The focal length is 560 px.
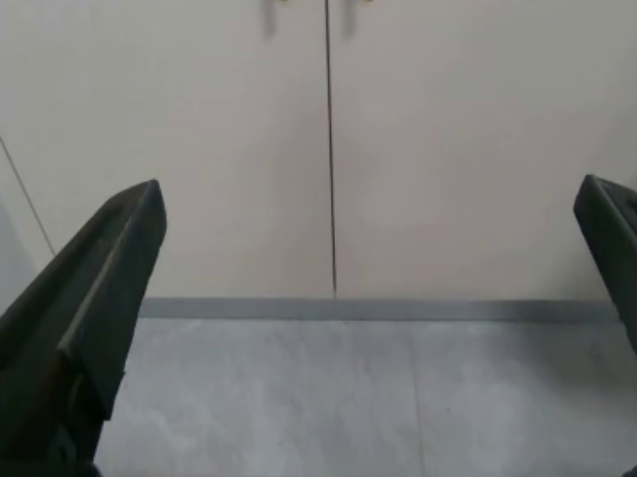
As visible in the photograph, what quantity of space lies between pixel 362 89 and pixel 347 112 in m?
0.035

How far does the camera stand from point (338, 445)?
2.706 ft

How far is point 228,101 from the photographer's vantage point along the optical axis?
25.24 inches

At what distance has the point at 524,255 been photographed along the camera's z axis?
79.0 cm

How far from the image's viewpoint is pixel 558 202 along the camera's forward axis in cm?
72.1

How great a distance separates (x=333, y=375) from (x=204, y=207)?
353mm

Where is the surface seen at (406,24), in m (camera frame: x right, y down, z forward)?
(0.092, -0.223, 0.573)

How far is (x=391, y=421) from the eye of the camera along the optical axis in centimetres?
84.9

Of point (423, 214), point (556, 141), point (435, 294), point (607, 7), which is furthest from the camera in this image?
point (435, 294)

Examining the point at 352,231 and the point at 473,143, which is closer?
the point at 473,143

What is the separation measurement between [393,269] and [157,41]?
1.457ft

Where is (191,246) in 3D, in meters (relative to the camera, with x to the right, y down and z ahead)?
(-0.181, 0.012, 0.801)

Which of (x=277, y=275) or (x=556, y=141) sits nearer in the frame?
(x=556, y=141)

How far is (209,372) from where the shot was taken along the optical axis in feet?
3.021

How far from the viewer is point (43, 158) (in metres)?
0.701

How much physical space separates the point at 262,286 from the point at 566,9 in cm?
54.6

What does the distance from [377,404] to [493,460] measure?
0.184 meters

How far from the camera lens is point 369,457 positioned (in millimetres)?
811

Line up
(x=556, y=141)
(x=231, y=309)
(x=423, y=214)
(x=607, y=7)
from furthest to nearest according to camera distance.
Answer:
(x=231, y=309)
(x=423, y=214)
(x=556, y=141)
(x=607, y=7)

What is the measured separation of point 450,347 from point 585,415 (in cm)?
22.3

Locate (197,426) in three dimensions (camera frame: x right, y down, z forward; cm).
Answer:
(-18.1, 28.4, 85.5)

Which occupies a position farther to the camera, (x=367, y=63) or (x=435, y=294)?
(x=435, y=294)

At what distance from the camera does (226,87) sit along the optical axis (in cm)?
62.9
